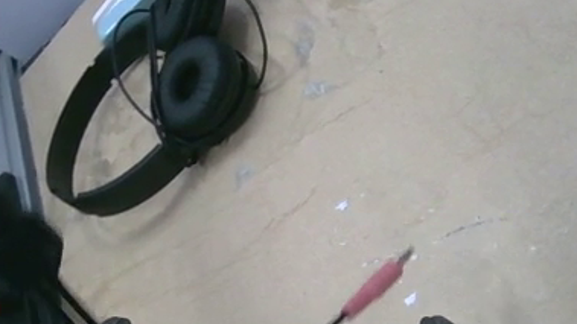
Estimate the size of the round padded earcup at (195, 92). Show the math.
True span ~ 6.3 cm
Edge pixels: (175, 133), (220, 43)
Apparent span = sqrt((220 - 175)**2 + (133 - 43)**2) = 101 px
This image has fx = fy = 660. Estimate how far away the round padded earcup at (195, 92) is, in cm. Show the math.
Depth = focal length * true span / apparent span = 660 * 6.3 / 101 = 41.2 cm
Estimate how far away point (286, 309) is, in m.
0.362
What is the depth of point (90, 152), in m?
0.542
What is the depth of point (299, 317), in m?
0.355
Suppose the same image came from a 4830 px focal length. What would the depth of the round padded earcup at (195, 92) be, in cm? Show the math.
Depth = focal length * true span / apparent span = 4830 * 6.3 / 101 = 301.3 cm
